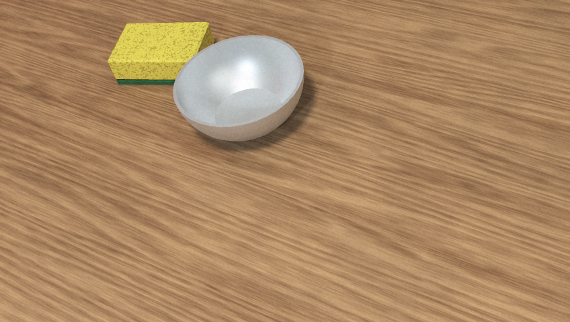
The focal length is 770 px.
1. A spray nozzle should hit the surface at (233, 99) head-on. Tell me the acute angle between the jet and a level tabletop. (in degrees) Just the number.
86
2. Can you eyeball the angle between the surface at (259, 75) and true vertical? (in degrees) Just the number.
42
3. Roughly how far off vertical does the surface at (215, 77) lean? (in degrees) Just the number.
33
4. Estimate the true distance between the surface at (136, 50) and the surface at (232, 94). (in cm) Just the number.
10
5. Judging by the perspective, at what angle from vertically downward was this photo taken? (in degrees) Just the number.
43
